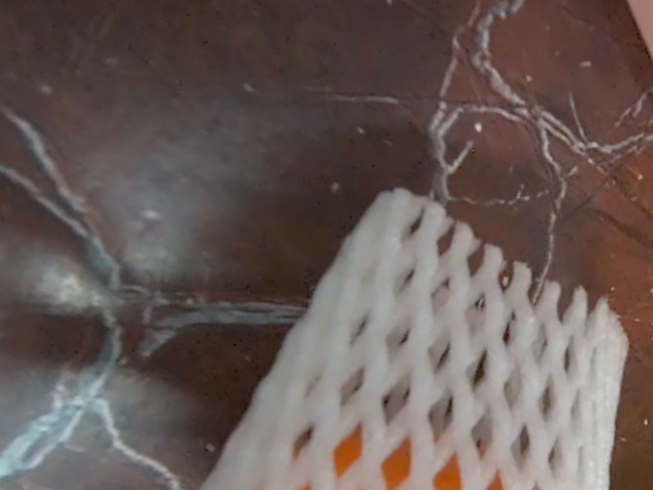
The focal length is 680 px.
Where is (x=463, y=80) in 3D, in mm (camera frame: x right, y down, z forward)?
(26, -29, 127)

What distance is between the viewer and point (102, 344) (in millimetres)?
132

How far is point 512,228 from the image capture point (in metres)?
0.142

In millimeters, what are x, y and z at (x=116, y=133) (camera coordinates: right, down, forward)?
(-30, -16, 120)

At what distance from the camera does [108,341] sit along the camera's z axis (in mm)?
132

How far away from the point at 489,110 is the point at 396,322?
0.046 meters

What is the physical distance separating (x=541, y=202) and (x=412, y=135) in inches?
1.33

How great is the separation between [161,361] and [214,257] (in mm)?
21

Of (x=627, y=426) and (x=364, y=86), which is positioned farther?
(x=627, y=426)

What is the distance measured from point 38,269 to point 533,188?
0.296ft

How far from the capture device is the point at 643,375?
6.71 inches

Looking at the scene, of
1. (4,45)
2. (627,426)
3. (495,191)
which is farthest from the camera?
(627,426)

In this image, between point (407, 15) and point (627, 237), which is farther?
point (627, 237)

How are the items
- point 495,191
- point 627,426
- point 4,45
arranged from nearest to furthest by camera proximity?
1. point 4,45
2. point 495,191
3. point 627,426

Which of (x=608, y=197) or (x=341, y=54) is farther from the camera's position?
(x=608, y=197)

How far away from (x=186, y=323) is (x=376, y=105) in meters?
0.051

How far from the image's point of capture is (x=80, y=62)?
0.377ft

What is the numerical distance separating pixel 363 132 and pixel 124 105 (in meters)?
0.038

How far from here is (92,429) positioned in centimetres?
13.8

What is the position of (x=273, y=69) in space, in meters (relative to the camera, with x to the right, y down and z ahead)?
(-0.007, -0.027, 0.120)

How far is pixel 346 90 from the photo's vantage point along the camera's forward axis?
12.4 centimetres

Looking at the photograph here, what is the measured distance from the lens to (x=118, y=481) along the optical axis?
0.471ft

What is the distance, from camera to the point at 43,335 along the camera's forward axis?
0.129 m
